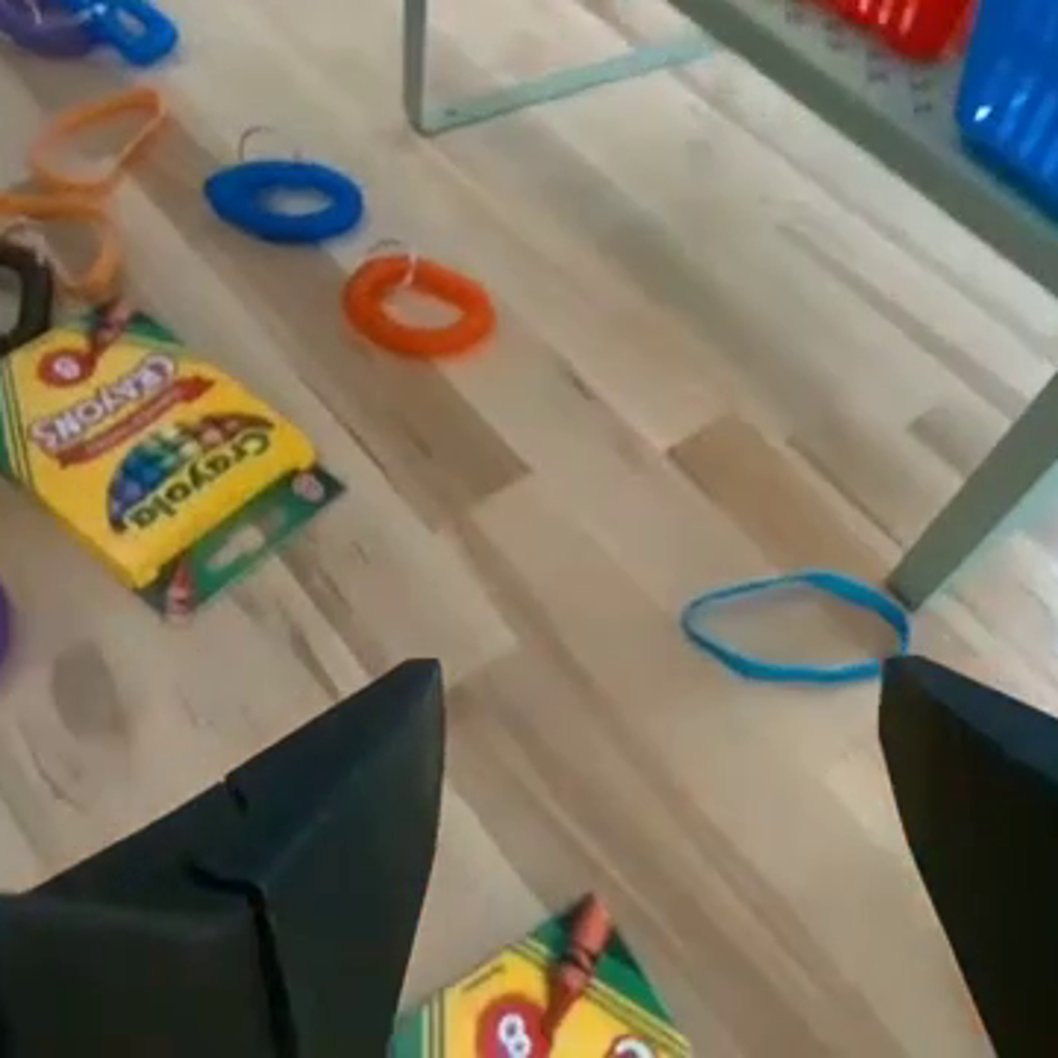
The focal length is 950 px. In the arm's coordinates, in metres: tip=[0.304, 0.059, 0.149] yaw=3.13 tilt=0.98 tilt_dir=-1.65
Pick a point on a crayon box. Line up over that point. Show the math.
Crayon box: at (548, 997)
Spot straight below the gripper: (565, 960)
Error right in the picture: about -0.004 m
Error up in the picture: about -0.008 m
Picture right, in the arm's axes = (cos(yaw), sin(yaw)) = (cos(3.13), sin(3.13)) = (-1.000, 0.012)
Picture up, in the arm's axes = (-sin(yaw), cos(yaw)) = (-0.012, -1.000)
Move = error right * picture right + error up * picture up = -0.004 * (-1.000, 0.012) + (-0.008) * (-0.012, -1.000) = (0.004, 0.008) m
Target = tip + move = (0.304, 0.059) + (0.004, 0.008) = (0.308, 0.067) m
Distance to move = sqrt(0.004^2 + 0.008^2) = 0.009 m
Lined up already (within 0.02 m)? 0.009 < 0.02, so yes
